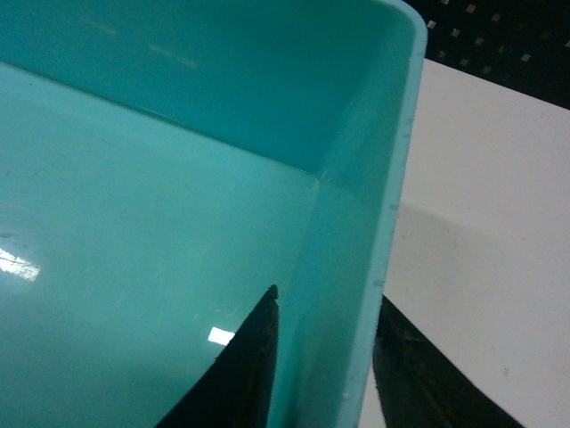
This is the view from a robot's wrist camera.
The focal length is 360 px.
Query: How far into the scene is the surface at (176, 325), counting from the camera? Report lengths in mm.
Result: That's 157 millimeters.
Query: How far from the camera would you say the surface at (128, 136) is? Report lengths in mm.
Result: Close to 187 millimeters.
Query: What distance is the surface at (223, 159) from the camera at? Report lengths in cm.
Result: Approximately 18.9 centimeters.
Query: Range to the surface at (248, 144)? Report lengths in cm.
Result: 19.1 centimeters from the camera.
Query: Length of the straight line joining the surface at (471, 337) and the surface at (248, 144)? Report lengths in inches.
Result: That's roughly 5.8 inches.
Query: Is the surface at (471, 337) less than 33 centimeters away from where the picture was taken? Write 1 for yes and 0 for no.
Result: 1
